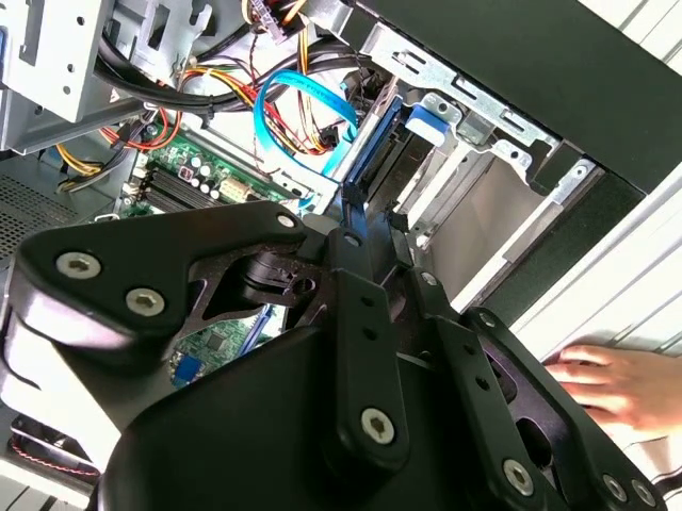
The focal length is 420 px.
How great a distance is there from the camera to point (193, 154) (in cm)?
34.4

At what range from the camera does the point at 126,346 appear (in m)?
0.064

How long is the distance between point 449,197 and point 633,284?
0.185 meters

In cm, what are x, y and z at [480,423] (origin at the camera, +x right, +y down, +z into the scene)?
(2.5, 3.0, 7.4)

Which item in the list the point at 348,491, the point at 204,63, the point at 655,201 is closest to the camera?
the point at 348,491

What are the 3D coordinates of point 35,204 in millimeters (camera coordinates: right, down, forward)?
(-244, -39, 335)

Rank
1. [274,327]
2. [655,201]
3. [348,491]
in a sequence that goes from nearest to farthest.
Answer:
1. [348,491]
2. [655,201]
3. [274,327]

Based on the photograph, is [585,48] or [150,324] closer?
[150,324]

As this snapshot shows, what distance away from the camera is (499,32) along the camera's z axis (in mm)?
141

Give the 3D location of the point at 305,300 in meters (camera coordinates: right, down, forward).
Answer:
(-0.009, 0.013, 0.114)

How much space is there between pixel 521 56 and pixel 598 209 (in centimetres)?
6.7

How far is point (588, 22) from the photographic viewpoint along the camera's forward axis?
0.136 metres

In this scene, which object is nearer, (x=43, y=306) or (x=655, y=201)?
(x=43, y=306)

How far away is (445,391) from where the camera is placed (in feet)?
0.280

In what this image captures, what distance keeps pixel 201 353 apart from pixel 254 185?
20.9 centimetres

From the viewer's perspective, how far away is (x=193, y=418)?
2.37 inches

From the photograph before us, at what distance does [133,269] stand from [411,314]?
0.236 ft

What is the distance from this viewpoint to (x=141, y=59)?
10.67 inches

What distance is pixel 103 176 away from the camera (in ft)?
1.179

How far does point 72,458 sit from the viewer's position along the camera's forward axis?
1.067ft

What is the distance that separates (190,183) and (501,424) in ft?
1.078

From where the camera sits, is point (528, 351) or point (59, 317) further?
point (528, 351)

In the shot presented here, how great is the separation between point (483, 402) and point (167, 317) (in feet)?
0.194
